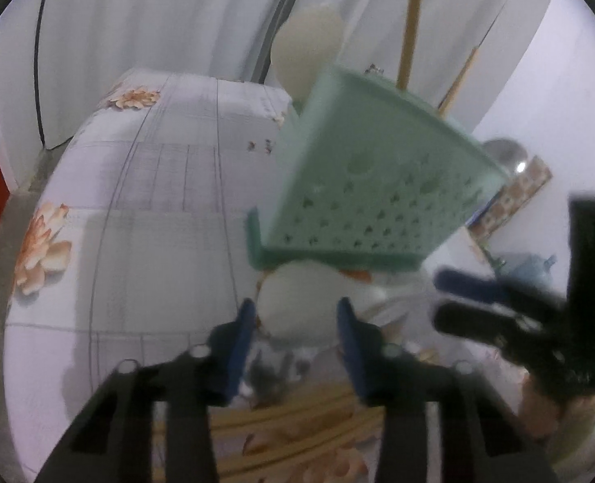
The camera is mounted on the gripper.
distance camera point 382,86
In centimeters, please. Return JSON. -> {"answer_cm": 8.6}
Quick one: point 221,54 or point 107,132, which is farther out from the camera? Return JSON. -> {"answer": "point 221,54"}
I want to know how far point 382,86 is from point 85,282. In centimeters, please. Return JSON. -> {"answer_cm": 19.8}
